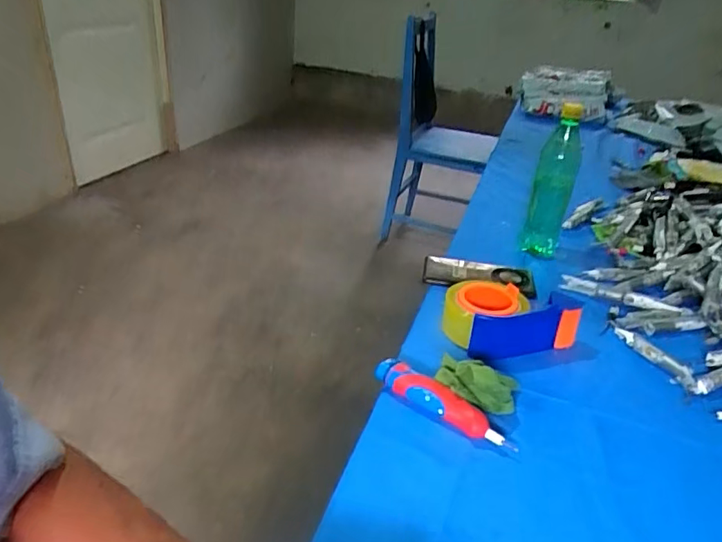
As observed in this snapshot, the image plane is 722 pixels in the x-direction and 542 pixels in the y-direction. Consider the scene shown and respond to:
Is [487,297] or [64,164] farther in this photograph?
[64,164]

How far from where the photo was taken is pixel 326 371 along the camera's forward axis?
1639 mm

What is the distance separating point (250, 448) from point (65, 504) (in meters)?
1.005

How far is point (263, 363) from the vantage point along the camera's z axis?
5.449 ft

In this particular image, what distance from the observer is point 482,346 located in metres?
0.628

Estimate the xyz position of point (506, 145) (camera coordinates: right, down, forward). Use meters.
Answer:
(0.368, -0.316, 1.350)

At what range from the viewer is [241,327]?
1.796 meters

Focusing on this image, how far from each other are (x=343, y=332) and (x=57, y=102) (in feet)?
5.285

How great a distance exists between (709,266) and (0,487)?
86.9cm

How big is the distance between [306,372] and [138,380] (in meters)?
0.470

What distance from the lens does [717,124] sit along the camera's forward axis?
153.9 centimetres

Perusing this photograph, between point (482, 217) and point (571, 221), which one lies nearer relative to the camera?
point (571, 221)

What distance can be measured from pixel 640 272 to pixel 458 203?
178.4cm

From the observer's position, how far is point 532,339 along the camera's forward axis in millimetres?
641

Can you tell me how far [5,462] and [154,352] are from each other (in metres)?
1.315

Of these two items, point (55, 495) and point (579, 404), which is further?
point (579, 404)

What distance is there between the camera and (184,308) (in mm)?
1848

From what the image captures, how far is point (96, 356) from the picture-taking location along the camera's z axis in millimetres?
1525

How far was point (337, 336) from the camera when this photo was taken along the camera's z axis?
1.740m

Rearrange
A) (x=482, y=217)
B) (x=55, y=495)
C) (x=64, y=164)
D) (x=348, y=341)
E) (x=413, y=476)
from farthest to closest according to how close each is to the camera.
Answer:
(x=64, y=164) → (x=348, y=341) → (x=482, y=217) → (x=413, y=476) → (x=55, y=495)

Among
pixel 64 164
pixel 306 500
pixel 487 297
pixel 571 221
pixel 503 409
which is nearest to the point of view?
pixel 503 409

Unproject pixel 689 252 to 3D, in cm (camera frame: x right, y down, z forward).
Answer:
(51.3, -2.9, 82.4)

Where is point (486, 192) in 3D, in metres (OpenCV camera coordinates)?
(0.282, -0.177, 1.198)
